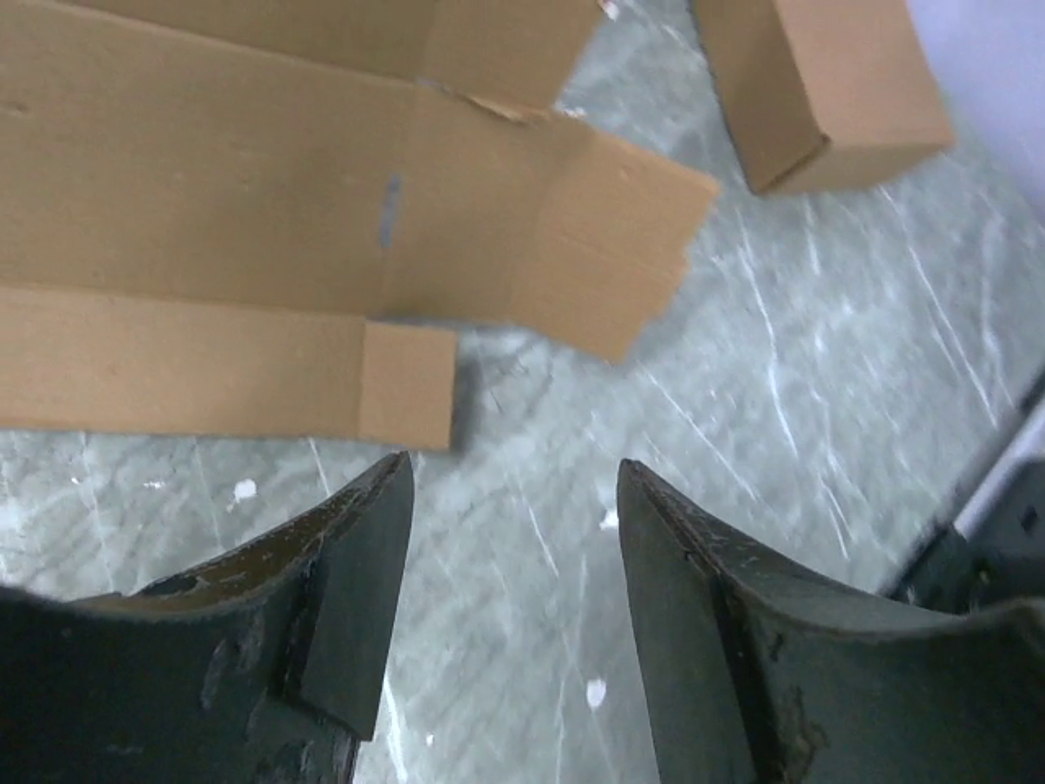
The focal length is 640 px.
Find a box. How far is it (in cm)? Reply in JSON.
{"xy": [833, 105], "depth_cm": 30.2}
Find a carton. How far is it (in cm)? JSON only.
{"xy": [353, 159], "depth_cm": 18.7}
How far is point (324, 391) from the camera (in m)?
0.23
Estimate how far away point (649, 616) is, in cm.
11.0
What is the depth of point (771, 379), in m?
0.32
